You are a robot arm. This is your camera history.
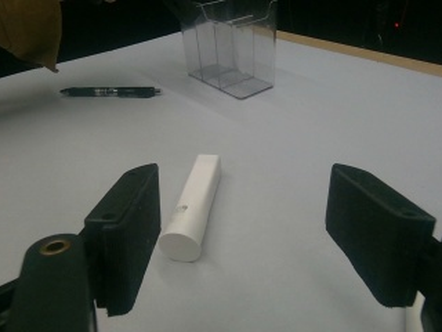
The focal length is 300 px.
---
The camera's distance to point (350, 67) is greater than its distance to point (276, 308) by 10.4 in.
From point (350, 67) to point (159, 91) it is 10.6 in.
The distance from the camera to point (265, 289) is 6.7 in.
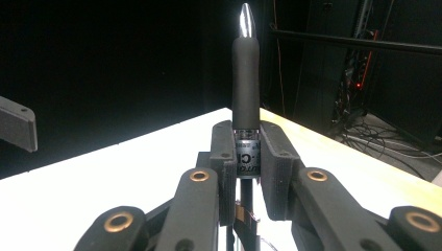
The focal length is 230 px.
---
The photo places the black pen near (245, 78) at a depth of 4.5 in.
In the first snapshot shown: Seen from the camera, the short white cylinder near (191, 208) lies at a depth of 7.6 in.
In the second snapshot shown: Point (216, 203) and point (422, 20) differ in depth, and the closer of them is point (216, 203).
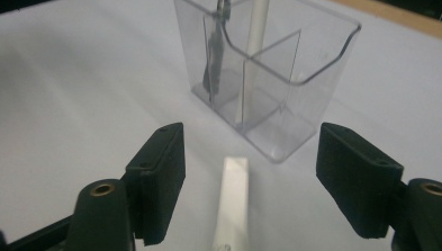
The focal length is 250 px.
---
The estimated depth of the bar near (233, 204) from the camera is 6.3 in.
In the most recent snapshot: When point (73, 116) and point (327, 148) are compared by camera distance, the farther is point (73, 116).
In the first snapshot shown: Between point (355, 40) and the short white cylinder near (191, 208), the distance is 66.1 in.
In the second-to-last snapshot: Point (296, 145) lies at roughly 16.9 in from the camera.
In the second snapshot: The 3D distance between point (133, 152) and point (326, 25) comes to 51.4 in.
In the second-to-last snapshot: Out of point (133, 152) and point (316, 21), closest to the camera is point (133, 152).
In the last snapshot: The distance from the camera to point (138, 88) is 10.6 in.
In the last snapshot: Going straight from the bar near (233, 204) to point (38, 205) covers 5.9 in.
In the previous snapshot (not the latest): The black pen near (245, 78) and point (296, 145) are 13.7 in apart.
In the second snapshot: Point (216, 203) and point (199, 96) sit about 44.8 in from each other.
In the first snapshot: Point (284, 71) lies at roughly 17.0 in from the camera.
